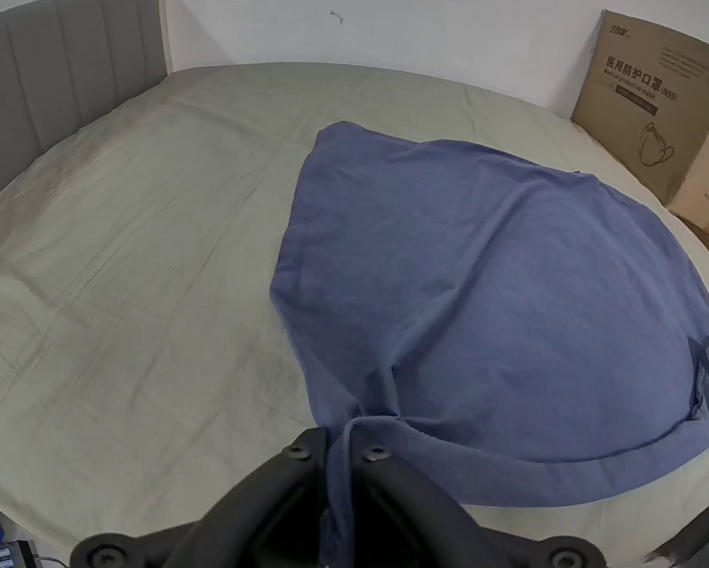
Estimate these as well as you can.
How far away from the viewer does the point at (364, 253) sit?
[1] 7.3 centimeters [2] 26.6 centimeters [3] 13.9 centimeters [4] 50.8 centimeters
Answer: [2]
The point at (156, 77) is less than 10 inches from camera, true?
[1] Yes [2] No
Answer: [2]
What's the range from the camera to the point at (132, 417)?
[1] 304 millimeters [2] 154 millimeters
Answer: [2]
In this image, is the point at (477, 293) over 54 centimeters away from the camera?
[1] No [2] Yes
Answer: [1]
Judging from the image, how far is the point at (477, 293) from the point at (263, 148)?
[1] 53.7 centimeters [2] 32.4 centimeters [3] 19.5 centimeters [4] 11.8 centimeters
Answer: [2]
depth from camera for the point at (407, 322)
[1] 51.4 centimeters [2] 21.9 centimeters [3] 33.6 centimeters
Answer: [2]
